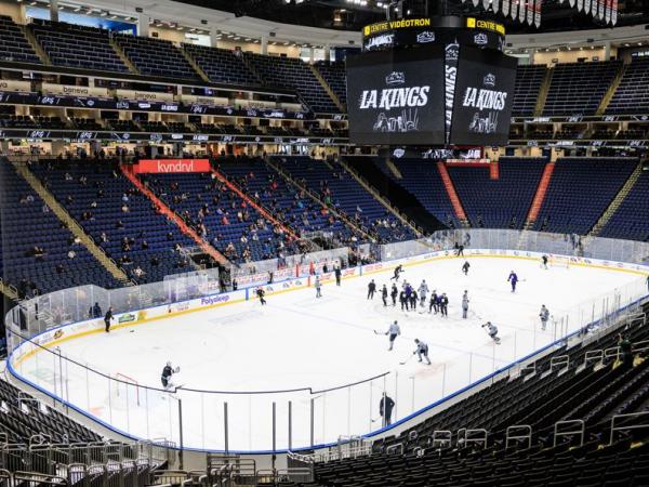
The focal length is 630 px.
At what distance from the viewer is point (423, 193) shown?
48942mm

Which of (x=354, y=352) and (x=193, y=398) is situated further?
(x=354, y=352)

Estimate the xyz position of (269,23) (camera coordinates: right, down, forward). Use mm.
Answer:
(-4119, -16594, 47202)

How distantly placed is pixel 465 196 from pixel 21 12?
109ft

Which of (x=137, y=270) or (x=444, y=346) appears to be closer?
(x=444, y=346)

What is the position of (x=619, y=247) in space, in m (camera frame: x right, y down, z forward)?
(16.82, 0.22, 35.66)

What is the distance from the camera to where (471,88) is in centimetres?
1791

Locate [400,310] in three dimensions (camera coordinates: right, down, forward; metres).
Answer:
(3.33, 2.90, 27.32)

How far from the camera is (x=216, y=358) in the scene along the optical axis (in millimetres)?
20762

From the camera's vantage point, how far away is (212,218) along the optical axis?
35585 mm

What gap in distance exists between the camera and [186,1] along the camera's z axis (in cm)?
4025

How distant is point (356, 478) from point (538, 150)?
159 ft

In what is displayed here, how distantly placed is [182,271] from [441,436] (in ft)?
62.1

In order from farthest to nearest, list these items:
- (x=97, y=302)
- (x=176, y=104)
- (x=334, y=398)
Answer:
(x=176, y=104)
(x=97, y=302)
(x=334, y=398)

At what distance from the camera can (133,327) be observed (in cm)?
2473

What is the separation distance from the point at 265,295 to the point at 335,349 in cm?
944

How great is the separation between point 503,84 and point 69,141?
24.6m

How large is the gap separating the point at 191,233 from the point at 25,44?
1410 cm

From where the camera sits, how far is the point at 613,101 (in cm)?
4699

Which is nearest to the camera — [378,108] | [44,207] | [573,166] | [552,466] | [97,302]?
[552,466]

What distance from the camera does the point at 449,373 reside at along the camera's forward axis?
55.4 ft

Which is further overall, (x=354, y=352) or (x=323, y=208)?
(x=323, y=208)

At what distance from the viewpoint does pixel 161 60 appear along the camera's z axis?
41381 millimetres
